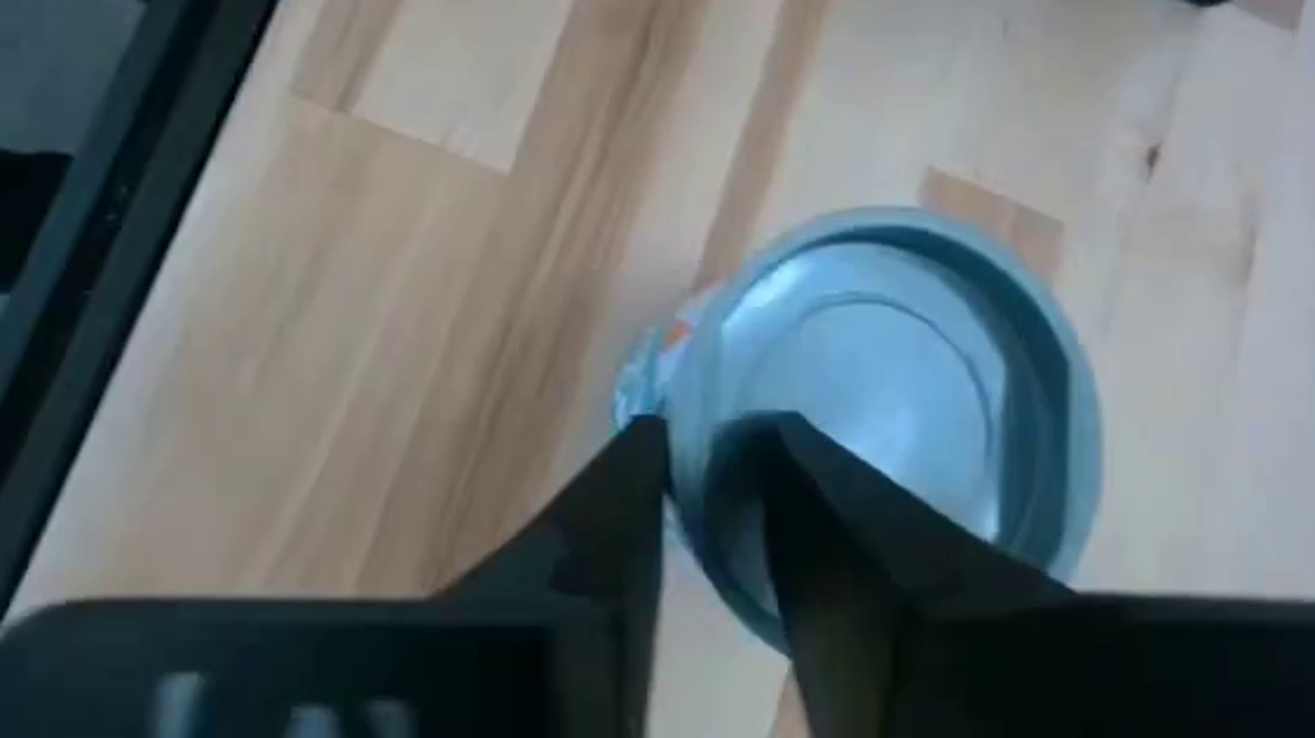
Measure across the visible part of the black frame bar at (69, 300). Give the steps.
Physical size: about 2.0 cm
Endpoints: (21, 278), (129, 329)
Size in pixels = sqrt((129 - 21)^2 + (329 - 278)^2) = 119 px
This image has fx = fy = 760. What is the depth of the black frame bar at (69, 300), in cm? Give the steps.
Depth = focal length * physical size / size in pixels = 760 * 2.0 / 119 = 12.8 cm
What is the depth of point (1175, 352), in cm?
17.8
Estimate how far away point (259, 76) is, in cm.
14.6
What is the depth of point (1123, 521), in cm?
17.1
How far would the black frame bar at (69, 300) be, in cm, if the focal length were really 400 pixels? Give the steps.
Depth = focal length * physical size / size in pixels = 400 * 2.0 / 119 = 6.7 cm
